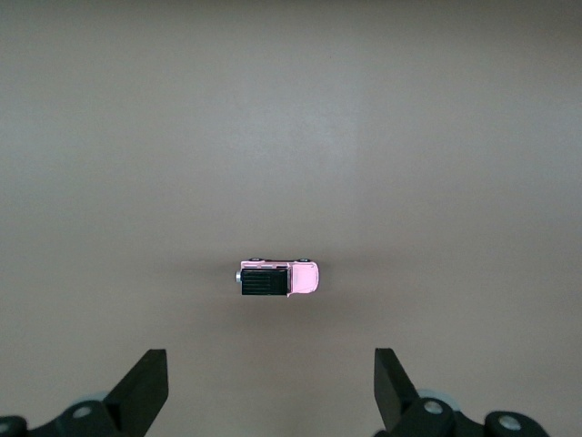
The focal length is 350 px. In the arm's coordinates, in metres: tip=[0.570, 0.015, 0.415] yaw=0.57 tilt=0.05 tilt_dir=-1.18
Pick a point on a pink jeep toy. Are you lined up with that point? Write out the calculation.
Pink jeep toy: pixel (261, 277)
Going straight down, the gripper lands at: (289, 225)
Gap right in the image: about -0.044 m
Gap up in the image: about -0.071 m
Image right, in the arm's axes = (cos(yaw), sin(yaw)) = (cos(0.57), sin(0.57)) = (0.842, 0.540)
Image up, in the arm's axes = (-sin(yaw), cos(yaw)) = (-0.540, 0.842)
Move = gap right * image right + gap up * image up = -0.044 * (0.842, 0.540) + (-0.071) * (-0.540, 0.842) = (0.001, -0.084) m
Target = tip + move = (0.570, 0.015) + (0.001, -0.084) = (0.571, -0.069) m
Length of the move = sqrt(0.001^2 + (-0.084)^2) = 0.084 m
Lined up (within 0.02 m)? 0.084 >= 0.02, so no
